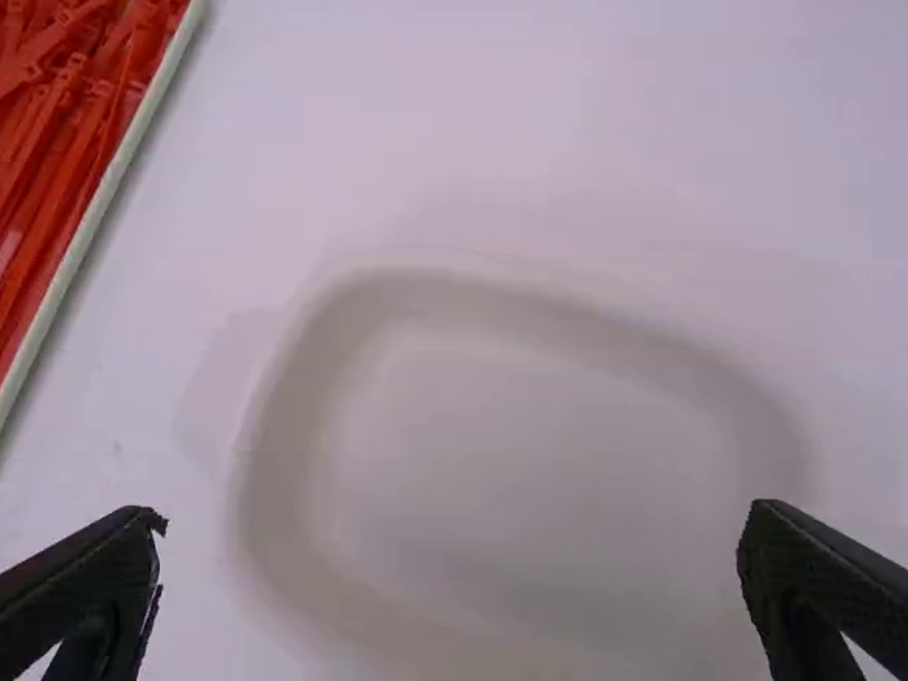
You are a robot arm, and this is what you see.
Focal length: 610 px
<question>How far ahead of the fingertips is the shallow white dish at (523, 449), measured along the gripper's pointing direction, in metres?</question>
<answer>0.120</answer>
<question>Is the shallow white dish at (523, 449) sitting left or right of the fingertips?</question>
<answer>right</answer>
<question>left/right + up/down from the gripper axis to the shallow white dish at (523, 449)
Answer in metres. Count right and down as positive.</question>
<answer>[0.028, 0.077]</answer>
